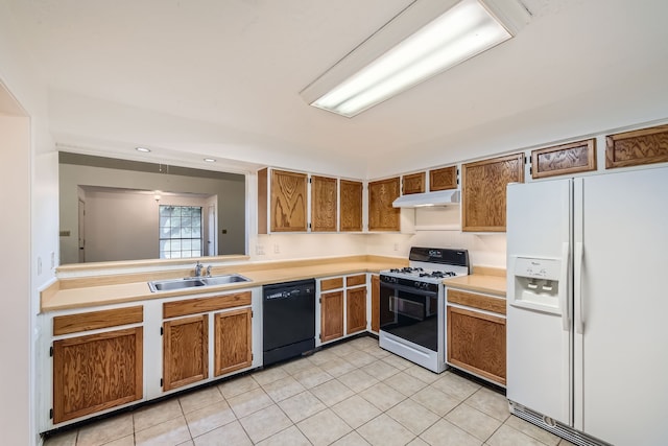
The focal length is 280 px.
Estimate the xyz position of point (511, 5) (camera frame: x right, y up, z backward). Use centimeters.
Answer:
(80, 98, -128)

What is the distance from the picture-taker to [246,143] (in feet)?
9.78

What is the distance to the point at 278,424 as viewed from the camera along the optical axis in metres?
2.05

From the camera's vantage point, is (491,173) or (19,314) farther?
(491,173)

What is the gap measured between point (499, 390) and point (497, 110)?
241cm

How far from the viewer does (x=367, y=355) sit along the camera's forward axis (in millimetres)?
3141

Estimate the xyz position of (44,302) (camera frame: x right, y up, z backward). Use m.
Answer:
(-1.95, -0.53, -1.91)

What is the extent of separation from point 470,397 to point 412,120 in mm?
2491

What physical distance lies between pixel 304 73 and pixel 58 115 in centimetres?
188

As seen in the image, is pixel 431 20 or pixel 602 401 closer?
pixel 431 20

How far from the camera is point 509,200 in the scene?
220cm

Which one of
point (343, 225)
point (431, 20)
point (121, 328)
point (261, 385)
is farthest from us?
point (343, 225)

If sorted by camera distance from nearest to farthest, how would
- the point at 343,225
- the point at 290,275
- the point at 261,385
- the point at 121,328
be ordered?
the point at 121,328 → the point at 261,385 → the point at 290,275 → the point at 343,225

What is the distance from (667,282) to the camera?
1.56m

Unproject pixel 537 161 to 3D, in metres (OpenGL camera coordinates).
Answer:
(1.76, 0.53, -2.46)

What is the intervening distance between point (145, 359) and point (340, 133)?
2.69 m

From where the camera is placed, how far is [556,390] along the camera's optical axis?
6.35ft

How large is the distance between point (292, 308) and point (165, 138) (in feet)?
6.62

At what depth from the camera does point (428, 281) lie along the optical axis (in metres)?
2.82

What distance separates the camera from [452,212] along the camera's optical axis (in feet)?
11.1

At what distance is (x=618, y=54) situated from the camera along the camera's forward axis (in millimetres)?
1689

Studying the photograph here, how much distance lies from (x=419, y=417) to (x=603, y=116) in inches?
103
